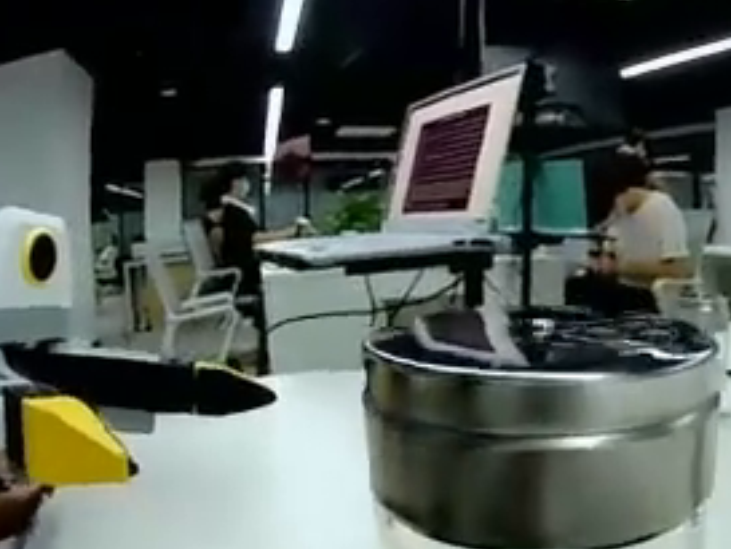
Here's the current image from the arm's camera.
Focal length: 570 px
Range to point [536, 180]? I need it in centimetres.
I'd say 181.8 centimetres.
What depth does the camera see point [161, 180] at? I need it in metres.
The depth is 5.281 metres.
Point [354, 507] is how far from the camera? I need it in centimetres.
Its depth is about 27.4 centimetres.
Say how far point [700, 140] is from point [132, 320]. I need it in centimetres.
The distance is about 602.8 centimetres.
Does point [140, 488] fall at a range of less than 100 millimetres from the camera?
No.
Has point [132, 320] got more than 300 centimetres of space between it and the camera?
Yes.
